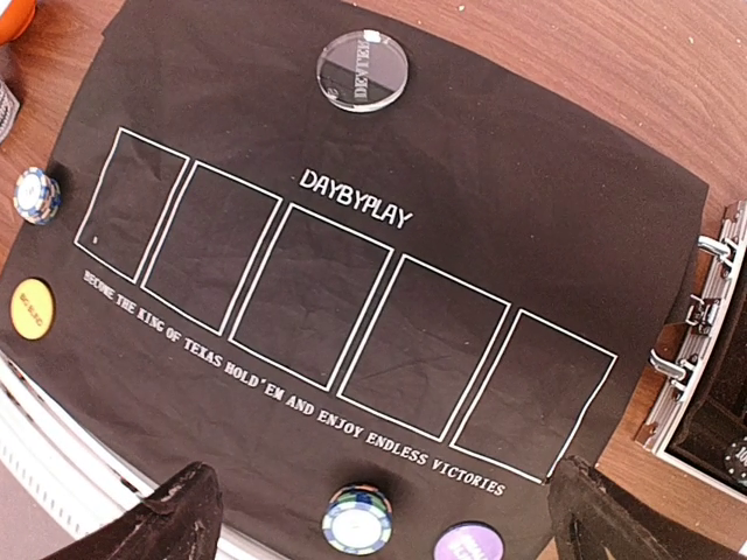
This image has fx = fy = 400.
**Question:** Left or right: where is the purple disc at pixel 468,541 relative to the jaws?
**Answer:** right

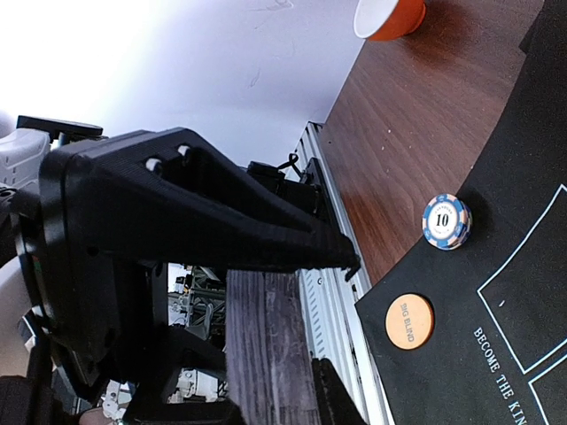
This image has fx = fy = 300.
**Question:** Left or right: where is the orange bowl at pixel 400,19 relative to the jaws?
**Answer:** right

